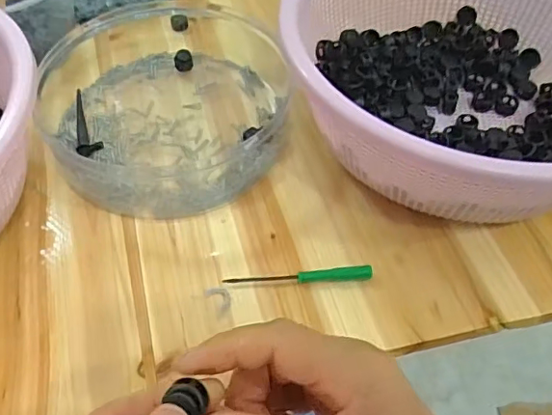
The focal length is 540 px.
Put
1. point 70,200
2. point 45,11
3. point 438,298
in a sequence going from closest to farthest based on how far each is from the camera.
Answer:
point 438,298 < point 70,200 < point 45,11

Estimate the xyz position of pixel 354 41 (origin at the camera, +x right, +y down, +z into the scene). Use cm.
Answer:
(6.9, -14.5, 48.2)

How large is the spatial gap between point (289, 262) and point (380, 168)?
8.8 cm

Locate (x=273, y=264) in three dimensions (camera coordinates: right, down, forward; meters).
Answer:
(-0.002, 0.040, 0.375)

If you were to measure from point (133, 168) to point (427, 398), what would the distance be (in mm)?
933

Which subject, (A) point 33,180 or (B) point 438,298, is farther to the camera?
(A) point 33,180

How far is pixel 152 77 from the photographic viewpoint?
0.490m

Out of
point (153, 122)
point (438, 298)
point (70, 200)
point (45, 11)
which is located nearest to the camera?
point (438, 298)

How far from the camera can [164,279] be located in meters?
0.367

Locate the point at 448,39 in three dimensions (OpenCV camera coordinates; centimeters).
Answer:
(15.4, -15.1, 49.7)

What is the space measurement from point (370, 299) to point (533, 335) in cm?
100.7

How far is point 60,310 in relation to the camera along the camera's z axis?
351mm

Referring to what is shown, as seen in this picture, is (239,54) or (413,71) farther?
(239,54)

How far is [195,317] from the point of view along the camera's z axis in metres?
0.350

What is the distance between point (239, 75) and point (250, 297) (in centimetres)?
22.3

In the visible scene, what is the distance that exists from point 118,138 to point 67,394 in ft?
0.668

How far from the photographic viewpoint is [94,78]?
19.31 inches

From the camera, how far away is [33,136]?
0.437 metres

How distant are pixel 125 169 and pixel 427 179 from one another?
0.223 metres

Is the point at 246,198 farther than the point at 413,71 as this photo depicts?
No

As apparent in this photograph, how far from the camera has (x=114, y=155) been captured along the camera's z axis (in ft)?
1.386

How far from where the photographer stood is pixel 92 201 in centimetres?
40.3

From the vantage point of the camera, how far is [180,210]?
0.401 metres
